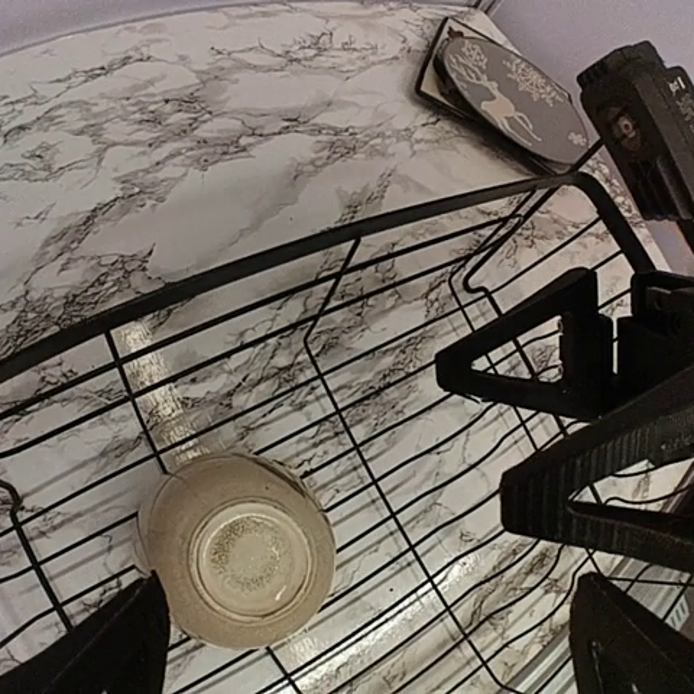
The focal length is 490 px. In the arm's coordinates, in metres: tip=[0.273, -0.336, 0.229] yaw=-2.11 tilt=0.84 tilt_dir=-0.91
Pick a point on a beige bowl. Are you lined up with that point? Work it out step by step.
Beige bowl: pixel (236, 538)
Where the gripper would land if lowered vertically: (260, 560)
Gap right in the image ≈ -0.011 m
Gap up in the image ≈ 0.011 m
Image right, in the arm's axes = (cos(yaw), sin(yaw)) = (cos(-2.11), sin(-2.11)) = (-0.513, -0.858)
Image up, in the arm's axes = (-sin(yaw), cos(yaw)) = (0.858, -0.513)
Move = gap right · image right + gap up · image up = -0.011 · (-0.513, -0.858) + 0.011 · (0.858, -0.513) = (0.015, 0.004) m
Goal = tip + move = (0.273, -0.336) + (0.015, 0.004) = (0.288, -0.332) m
Distance to move = √(0.015² + 0.004²) = 0.016 m
Lined up (within 0.02 m)? 0.016 < 0.02, so yes
